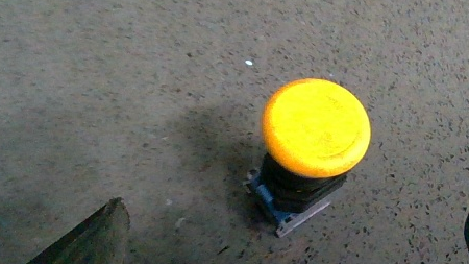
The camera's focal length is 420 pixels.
> Which way is the yellow button from the fingertips, left or right, and how far in millimeters? Leave out the unit. Use signs: + is right.
11
> If we only count the gripper's forward direction, how far is the yellow button from the fingertips in millimeters? Leave out the unit.
38
